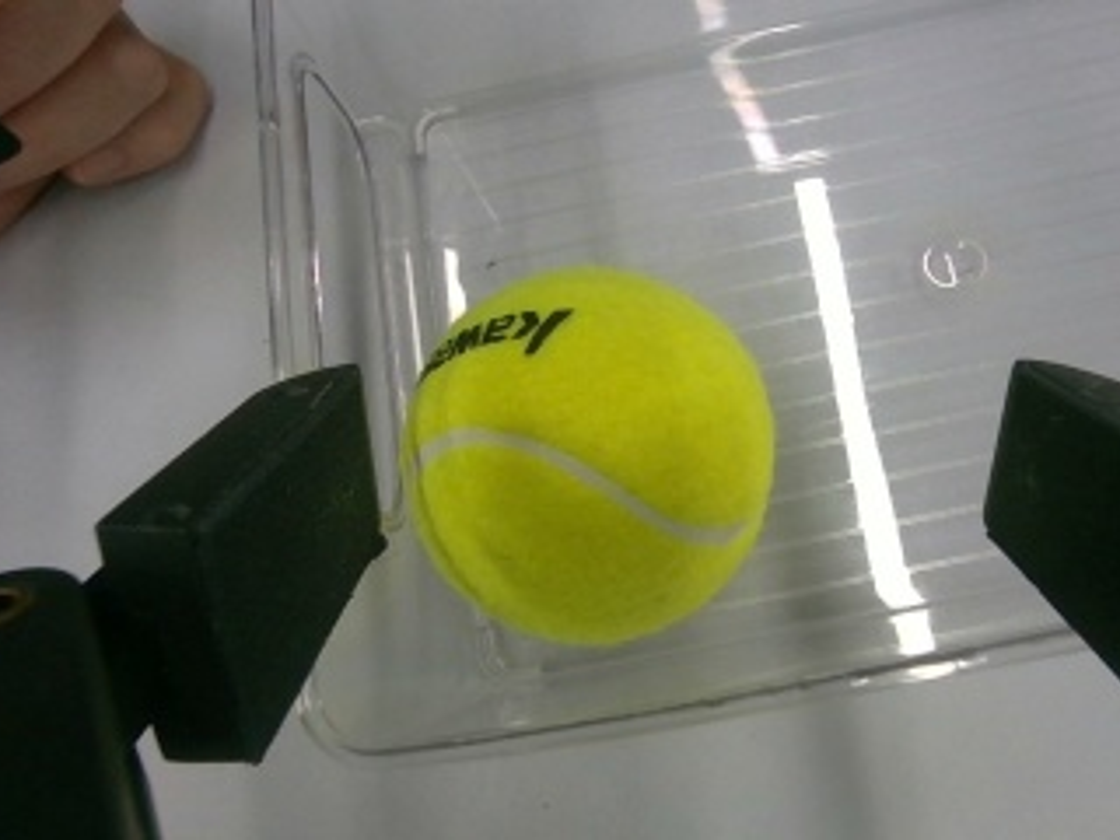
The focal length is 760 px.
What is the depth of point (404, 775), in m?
0.169
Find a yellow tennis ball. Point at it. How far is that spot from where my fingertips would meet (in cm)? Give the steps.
Where the fingertips would meet: at (688, 464), depth ≈ 11.2 cm
Yellow tennis ball: at (589, 428), depth ≈ 11.5 cm
Forward = object depth - fingertip depth = 11.5 - 11.2 = 0.3 cm
Right of the fingertips ≈ -1.5 cm
Down from the fingertips ≈ -0.5 cm
Distance = sqrt(forward^2 + right^2 + down^2) = sqrt(0.3^2 + (-1.5)^2 + (-0.5)^2) = 1.6 cm
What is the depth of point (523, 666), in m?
0.172
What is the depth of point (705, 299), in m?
0.188
